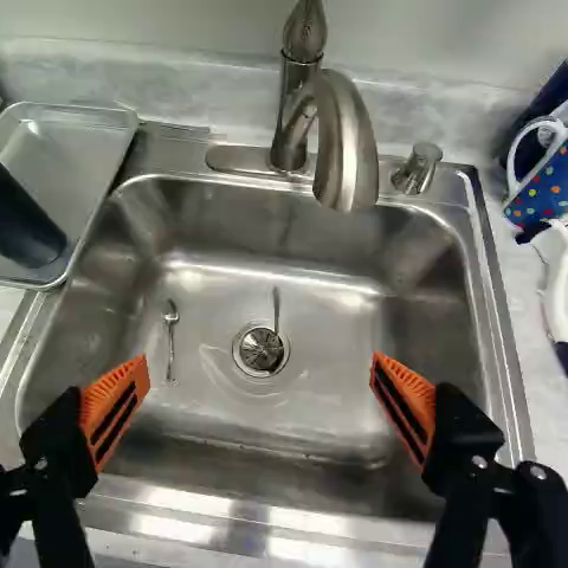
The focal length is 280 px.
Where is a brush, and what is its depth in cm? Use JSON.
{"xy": [565, 320], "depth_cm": 34.8}
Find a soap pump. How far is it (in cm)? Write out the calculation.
Location: (417, 169)
Endpoints: (407, 160), (431, 179)
Size in pixels = √((431 − 407)² + (179 − 160)²) = 31 px
Real size ≈ 4.5 cm
Depth = focal length × real size / size in pixels = 280 × 4.5 / 31 = 40.6 cm
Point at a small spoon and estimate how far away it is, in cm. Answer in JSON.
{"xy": [170, 336], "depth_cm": 56.3}
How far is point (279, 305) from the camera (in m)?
0.597
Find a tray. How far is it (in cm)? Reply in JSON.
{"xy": [79, 136], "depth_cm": 48.1}
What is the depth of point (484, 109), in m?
0.409
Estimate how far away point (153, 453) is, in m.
0.428
